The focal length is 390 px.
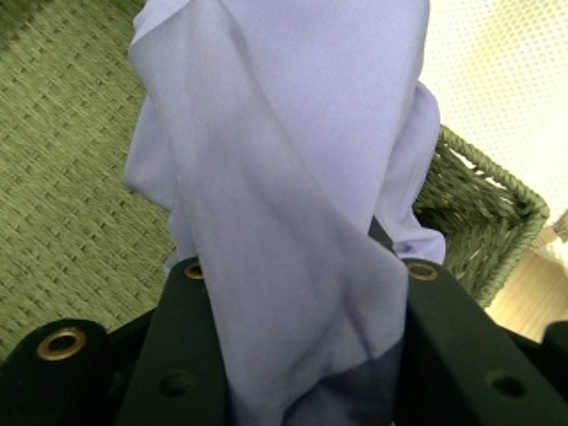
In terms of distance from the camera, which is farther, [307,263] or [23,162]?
[23,162]

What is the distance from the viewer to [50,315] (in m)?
0.255

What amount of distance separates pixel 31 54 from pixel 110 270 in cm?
17.7

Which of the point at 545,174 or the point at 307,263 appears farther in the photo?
the point at 545,174

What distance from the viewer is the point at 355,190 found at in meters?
0.078

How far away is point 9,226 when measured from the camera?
261 mm

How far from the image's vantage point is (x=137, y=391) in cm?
5.1

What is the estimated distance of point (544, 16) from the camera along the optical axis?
245 mm

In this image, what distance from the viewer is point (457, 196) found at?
8.01 inches

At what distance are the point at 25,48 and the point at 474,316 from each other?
0.344 metres

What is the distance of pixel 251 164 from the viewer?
2.55 inches

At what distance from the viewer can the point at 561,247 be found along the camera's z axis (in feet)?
0.810

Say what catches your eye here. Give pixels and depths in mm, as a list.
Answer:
- basket wall (20, 178): 267 mm

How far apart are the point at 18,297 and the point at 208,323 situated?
0.843 feet

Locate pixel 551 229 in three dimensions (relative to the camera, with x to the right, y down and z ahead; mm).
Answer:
(165, 10, 247)

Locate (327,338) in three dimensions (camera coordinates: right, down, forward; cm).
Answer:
(0.7, 2.2, 6.8)

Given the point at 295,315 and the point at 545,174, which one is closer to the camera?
the point at 295,315
